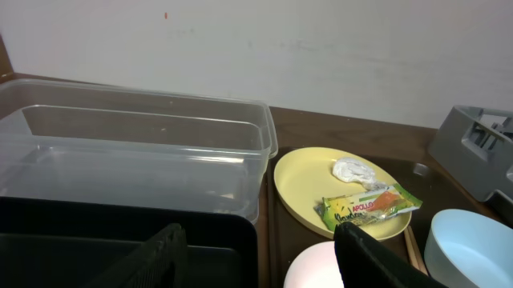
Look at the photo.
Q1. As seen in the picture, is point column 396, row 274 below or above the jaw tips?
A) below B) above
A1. A

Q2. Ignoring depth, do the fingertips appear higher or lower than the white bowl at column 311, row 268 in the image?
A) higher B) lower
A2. A

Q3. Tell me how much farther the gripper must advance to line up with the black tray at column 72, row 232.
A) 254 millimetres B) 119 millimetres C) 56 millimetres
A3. B

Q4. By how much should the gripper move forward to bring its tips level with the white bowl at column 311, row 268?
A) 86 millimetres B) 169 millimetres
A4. A

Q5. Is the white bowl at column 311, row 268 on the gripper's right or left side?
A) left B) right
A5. B

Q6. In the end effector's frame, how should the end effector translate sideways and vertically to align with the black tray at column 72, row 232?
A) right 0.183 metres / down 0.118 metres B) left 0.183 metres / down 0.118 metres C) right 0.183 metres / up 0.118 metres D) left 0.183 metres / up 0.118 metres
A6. B

